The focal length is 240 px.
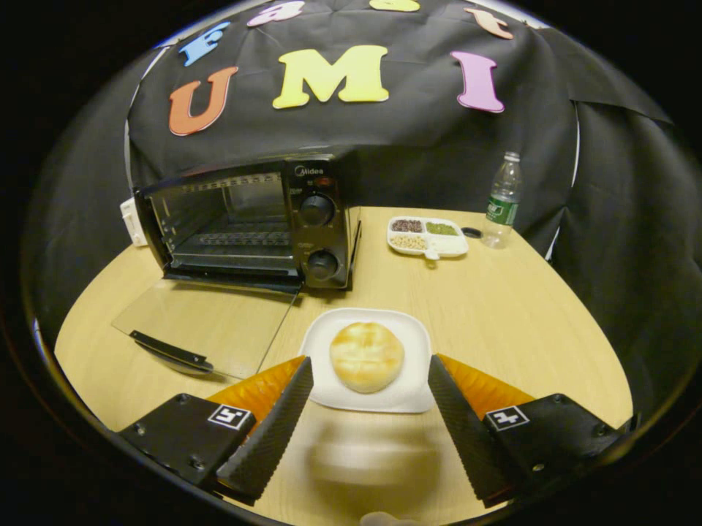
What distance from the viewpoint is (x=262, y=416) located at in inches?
2.97

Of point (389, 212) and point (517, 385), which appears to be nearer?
point (517, 385)

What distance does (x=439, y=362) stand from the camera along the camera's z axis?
0.417ft

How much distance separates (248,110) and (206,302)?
672 mm

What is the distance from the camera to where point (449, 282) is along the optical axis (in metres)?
0.35

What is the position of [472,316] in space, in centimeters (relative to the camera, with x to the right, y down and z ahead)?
(16.8, 8.5, 28.5)

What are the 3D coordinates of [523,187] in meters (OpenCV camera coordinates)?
(0.589, -0.306, 0.606)

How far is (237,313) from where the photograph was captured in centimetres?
30.0

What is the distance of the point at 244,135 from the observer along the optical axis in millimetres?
587

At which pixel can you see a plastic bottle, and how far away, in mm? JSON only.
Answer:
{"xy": [504, 196], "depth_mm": 368}

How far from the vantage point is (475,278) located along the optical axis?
35.7cm

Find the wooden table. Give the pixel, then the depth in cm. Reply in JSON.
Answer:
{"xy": [522, 329], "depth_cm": 25.1}

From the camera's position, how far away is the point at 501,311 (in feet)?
0.94

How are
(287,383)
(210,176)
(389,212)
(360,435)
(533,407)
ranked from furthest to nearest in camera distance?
(389,212) > (210,176) > (360,435) > (287,383) > (533,407)

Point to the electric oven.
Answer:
[251, 219]

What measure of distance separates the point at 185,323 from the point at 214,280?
0.09 m

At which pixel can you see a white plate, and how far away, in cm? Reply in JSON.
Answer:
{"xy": [409, 335], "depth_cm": 26.0}

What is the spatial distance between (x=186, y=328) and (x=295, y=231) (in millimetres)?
238

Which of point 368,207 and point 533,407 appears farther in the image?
point 368,207

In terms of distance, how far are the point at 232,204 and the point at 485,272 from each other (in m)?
0.54

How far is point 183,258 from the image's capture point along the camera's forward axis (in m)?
0.32

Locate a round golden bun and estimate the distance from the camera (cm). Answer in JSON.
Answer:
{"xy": [366, 357], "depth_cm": 19.1}
